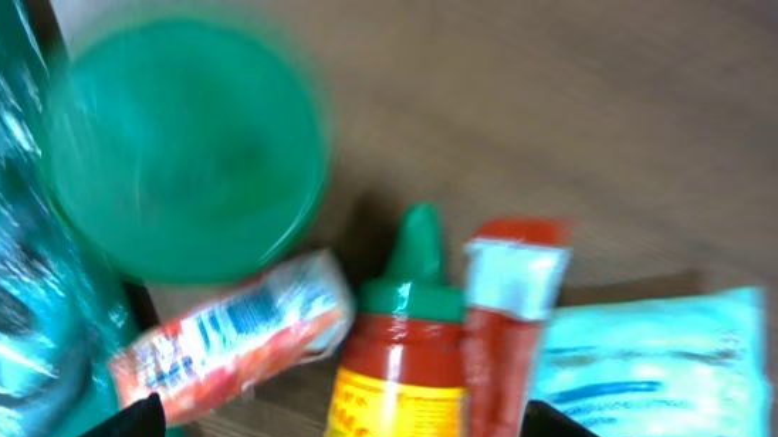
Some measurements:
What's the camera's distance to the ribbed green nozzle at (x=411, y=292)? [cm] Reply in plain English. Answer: The camera is 15.6 centimeters from the ribbed green nozzle at (x=411, y=292).
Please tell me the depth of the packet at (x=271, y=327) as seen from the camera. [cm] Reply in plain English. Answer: It's roughly 13.6 centimeters from the lens.
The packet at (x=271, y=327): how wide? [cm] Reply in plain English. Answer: It's about 2.7 centimeters across.
